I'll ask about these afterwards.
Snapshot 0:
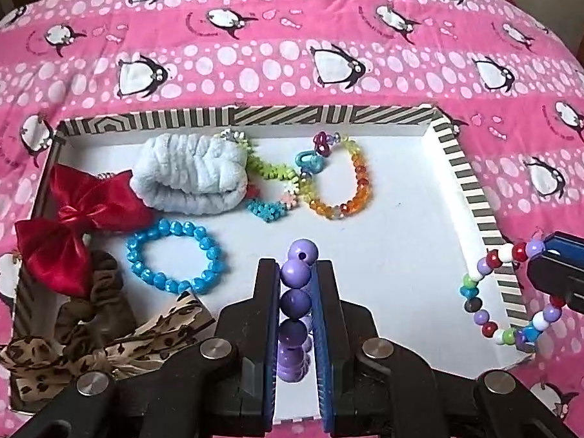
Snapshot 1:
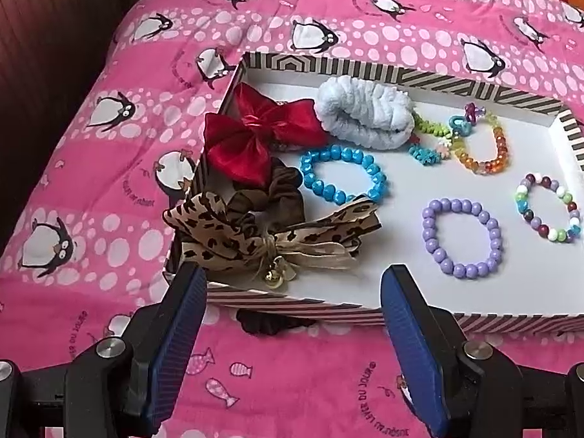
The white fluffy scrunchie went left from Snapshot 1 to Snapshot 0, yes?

yes

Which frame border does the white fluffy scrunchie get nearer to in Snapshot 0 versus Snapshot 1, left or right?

left

